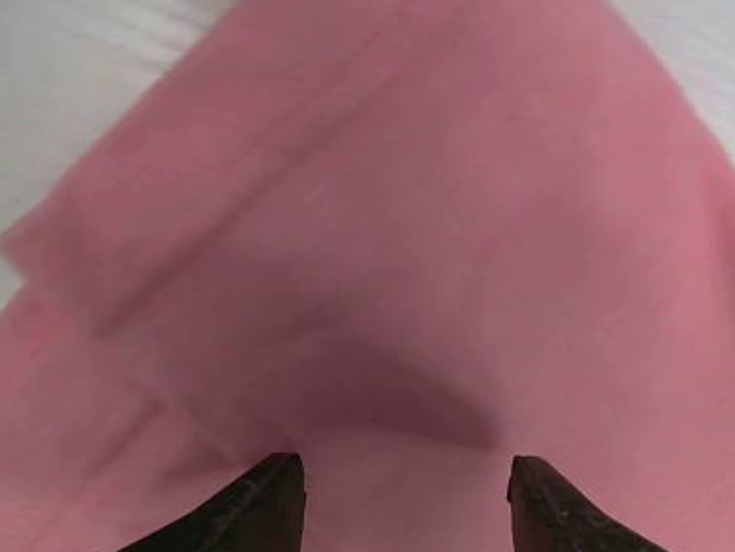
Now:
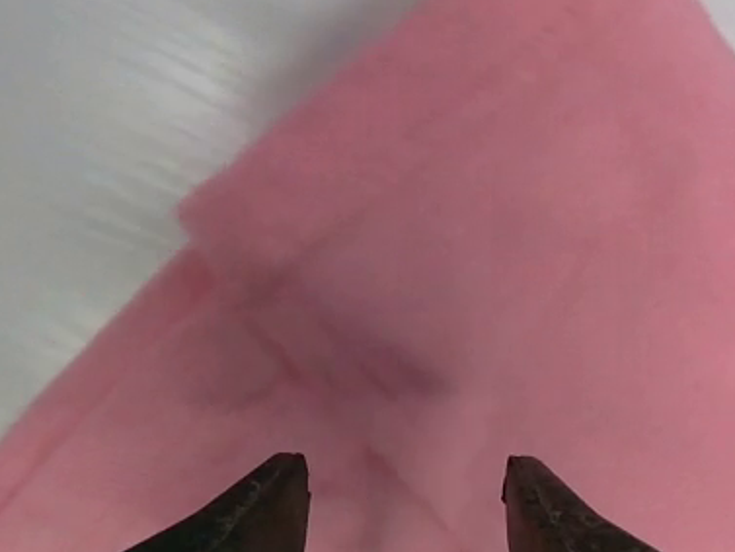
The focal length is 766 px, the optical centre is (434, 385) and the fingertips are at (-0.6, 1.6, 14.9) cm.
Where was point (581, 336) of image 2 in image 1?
[486, 352]
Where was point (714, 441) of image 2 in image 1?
[646, 457]
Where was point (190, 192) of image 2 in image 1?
[11, 224]
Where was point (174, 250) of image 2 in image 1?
[8, 289]
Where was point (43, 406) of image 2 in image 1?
out of view
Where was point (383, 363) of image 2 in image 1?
[262, 395]
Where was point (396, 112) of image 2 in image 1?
[242, 115]
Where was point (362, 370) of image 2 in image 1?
[239, 404]
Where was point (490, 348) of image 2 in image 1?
[382, 370]
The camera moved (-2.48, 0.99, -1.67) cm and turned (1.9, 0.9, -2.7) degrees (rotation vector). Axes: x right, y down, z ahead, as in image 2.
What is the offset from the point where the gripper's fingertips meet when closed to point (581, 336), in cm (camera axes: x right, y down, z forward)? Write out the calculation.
Match in image 1: (486, 352)
Lens distortion: small
With the camera's turn undone = (486, 352) rotated by (-1.9, -0.9, 2.7) degrees = (475, 380)
Shift in x = 475 − 581 = -106 px
Pixels from centre = 475 − 434 = 41 px
Depth = (focal length × move right − pixels from centre × move ahead) ÷ shift = (766 × (-2.48) − 41 × (-1.67)) ÷ (-106) = (-1899.68 − (-68.47)) ÷ (-106) = -1831.21 ÷ (-106) = 17.3 cm
Right of the camera = (x − centre x) × depth ÷ focal length = (581 − 434) × 17.3 ÷ 766 = 3.3 cm
Down from the camera = (y − centre y) × depth ÷ focal length = (336 − 385) × 17.3 ÷ 766 = -1.1 cm
Offset = (right, down, depth) − fingertips = (3.3, -1.1, 17.3) − (-0.6, 1.6, 14.9) = (3.9, -2.7, 2.4) cm
Between the fingers? no
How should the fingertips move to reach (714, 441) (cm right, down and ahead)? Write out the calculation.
Match in image 1: (646, 457)
Lens distortion: small
With the camera's turn undone = (646, 457) rotated by (-1.9, -0.9, 2.7) degrees = (630, 492)
Shift in x = 630 − 714 = -84 px
Pixels from centre = 630 − 434 = 196 px
Depth = (focal length × move right − pixels from centre × move ahead) ÷ shift = (766 × (-2.48) − 196 × (-1.67)) ÷ (-84) = (-1899.68 − (-327.32)) ÷ (-84) = -1572.36 ÷ (-84) = 18.7 cm
Right of the camera = (x − centre x) × depth ÷ focal length = (714 − 434) × 18.7 ÷ 766 = 6.8 cm
Down from the camera = (y − centre y) × depth ÷ focal length = (441 − 385) × 18.7 ÷ 766 = 1.4 cm
Offset = (right, down, depth) − fingertips = (6.8, 1.4, 18.7) − (-0.6, 1.6, 14.9) = (7.4, -0.2, 3.8) cm
Between the fingers? no
